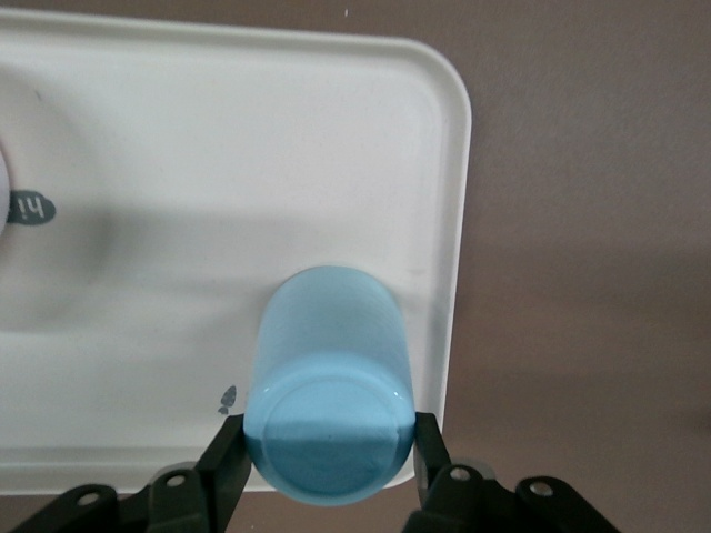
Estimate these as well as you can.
> Planning a pinch grasp: is the light blue cup at [329, 415] narrower than the 70 mm finger gap? Answer yes or no.
yes
> Which of the two, the light blue cup at [329, 415] or the tray at [196, 163], is further from the camera?
the tray
